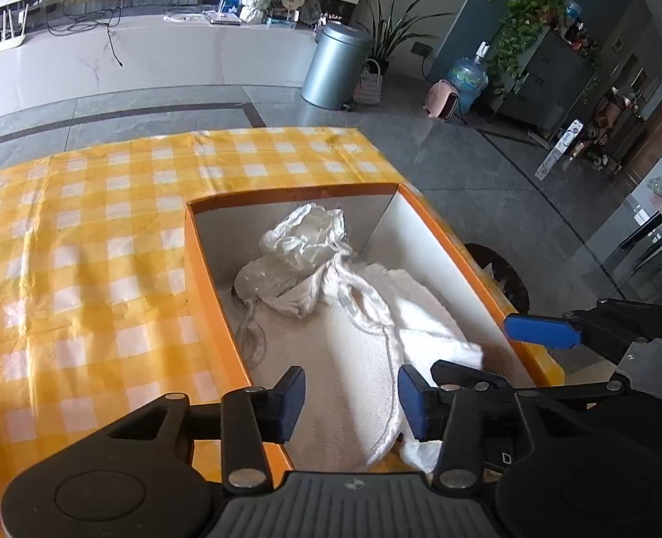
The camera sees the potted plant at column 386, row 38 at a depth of one hundred sixty-seven centimetres.
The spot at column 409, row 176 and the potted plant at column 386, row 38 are ninety-two centimetres apart.
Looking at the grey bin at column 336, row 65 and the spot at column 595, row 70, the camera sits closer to the grey bin at column 336, row 65.
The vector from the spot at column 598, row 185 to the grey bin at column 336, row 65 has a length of three hundred five centimetres.
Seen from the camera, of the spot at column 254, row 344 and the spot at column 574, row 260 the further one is the spot at column 574, row 260.
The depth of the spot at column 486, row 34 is two hundred one centimetres.
